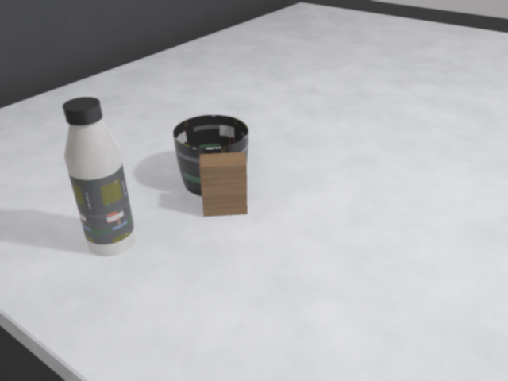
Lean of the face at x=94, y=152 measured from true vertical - 20°
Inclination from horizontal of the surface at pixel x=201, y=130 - 88°
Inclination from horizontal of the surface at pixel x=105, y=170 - 90°
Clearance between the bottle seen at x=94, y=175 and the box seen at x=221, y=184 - 2.9 inches
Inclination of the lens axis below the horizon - 34°
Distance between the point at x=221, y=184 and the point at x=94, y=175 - 5.2 inches
